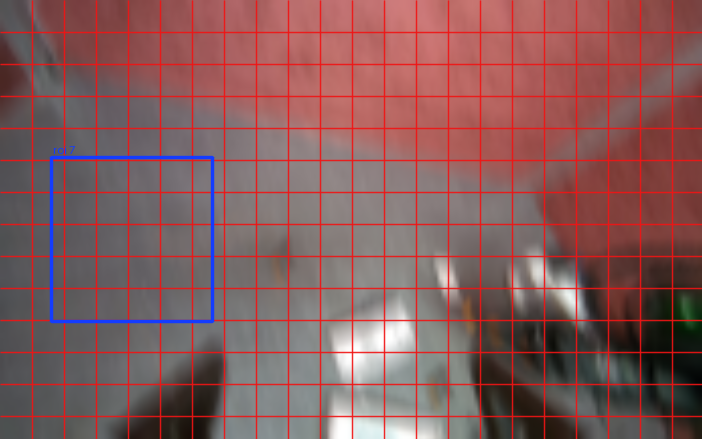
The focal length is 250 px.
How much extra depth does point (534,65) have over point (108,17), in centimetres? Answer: 10.1
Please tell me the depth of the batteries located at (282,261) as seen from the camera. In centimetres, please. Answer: 36.8
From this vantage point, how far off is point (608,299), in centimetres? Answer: 60.4
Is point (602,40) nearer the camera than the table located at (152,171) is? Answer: No
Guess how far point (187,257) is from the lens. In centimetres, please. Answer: 33.6
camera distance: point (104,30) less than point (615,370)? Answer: No
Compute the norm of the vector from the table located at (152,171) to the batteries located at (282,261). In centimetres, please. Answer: 24.5
